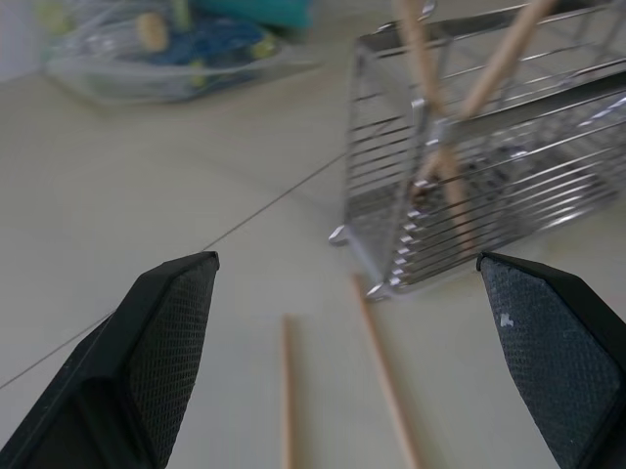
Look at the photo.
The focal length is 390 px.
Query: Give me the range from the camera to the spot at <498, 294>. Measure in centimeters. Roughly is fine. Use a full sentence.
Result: The spot at <498, 294> lies at roughly 9cm from the camera.
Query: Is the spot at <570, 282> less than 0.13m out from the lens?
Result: yes
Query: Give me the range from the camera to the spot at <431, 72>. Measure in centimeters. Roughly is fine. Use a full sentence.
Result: Measured from the camera, the spot at <431, 72> is 15cm away.
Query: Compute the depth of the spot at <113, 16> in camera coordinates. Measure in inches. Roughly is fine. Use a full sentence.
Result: The depth of the spot at <113, 16> is 16in.
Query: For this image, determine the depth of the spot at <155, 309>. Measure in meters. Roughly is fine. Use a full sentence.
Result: The range from the camera to the spot at <155, 309> is 0.07m.
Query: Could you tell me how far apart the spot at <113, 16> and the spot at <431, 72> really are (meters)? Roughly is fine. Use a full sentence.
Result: A string stretched from the spot at <113, 16> to the spot at <431, 72> would measure 0.40m.
